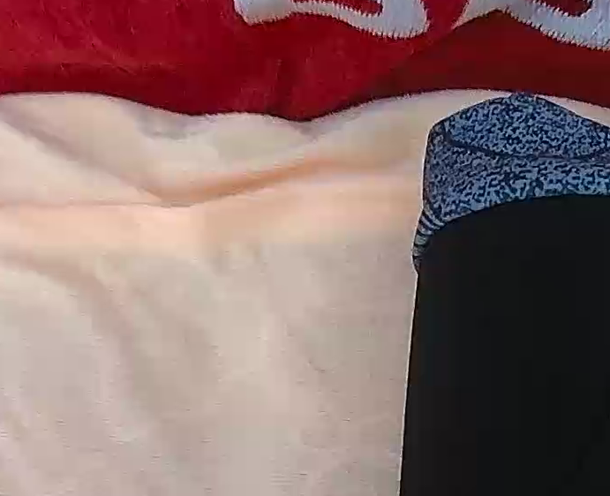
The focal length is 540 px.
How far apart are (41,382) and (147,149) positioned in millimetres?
114

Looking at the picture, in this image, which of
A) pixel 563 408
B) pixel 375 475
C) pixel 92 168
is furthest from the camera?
pixel 92 168

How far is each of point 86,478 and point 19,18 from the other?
20.4 cm

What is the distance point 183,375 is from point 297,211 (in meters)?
0.079

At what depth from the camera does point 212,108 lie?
0.842 feet

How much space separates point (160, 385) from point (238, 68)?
138mm

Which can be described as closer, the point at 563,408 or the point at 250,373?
the point at 563,408

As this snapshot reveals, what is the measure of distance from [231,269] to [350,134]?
7.7 cm

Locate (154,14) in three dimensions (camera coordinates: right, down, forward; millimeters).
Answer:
(-67, -101, 212)

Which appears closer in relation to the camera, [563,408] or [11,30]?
[563,408]

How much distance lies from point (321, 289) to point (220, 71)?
0.111 m

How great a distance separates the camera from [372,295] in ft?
0.672

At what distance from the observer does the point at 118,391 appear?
0.204m

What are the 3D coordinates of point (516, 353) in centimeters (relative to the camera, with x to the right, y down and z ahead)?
(5.2, 2.5, 12.5)

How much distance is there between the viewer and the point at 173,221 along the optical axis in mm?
229

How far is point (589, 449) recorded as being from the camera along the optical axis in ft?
0.357

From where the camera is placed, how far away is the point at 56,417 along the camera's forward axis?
0.203 meters

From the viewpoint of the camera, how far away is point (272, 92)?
0.244 metres

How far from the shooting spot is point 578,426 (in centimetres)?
11.2

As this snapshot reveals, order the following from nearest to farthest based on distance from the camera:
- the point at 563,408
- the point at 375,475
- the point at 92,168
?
the point at 563,408
the point at 375,475
the point at 92,168

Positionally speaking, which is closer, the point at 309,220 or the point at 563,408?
the point at 563,408

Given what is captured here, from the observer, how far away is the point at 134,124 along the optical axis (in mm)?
256

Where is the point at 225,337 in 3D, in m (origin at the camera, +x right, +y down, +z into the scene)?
(-0.031, 0.034, 0.208)
